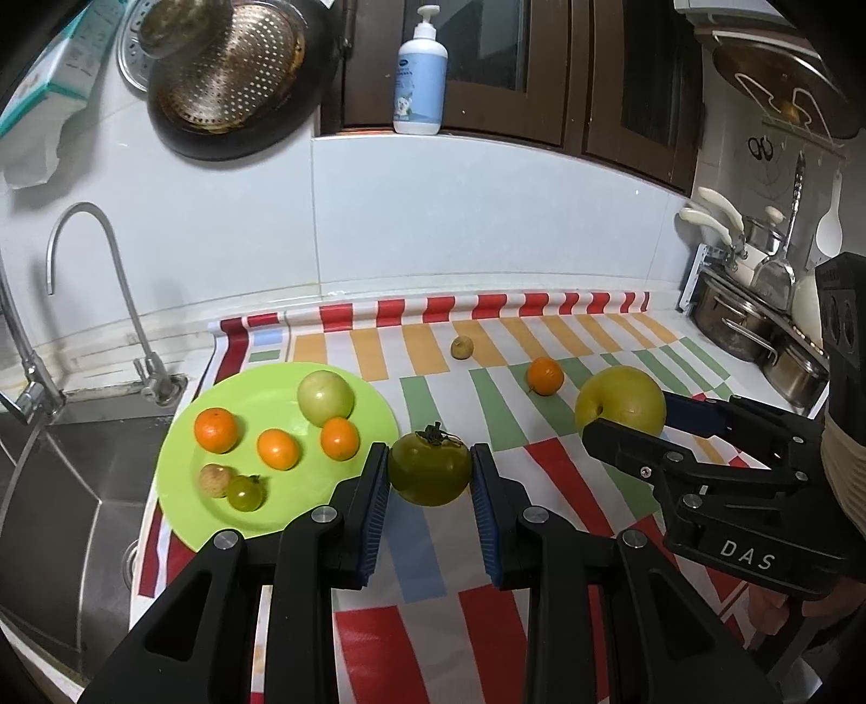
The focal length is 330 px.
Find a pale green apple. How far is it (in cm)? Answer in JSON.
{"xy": [326, 398], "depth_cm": 26.4}
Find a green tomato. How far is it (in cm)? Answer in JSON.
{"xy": [429, 470], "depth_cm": 10.4}
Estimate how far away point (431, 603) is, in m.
0.17
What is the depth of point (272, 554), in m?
0.07
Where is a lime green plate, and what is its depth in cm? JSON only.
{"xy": [254, 390], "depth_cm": 30.5}
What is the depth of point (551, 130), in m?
0.40
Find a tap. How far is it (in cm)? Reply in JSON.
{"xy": [155, 375], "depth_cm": 29.6}
